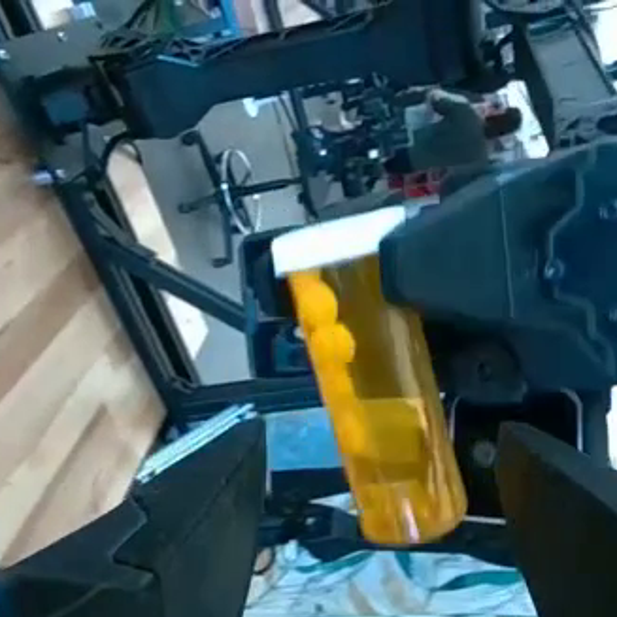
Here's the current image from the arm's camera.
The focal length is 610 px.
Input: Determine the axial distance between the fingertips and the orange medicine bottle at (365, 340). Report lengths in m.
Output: 0.043 meters
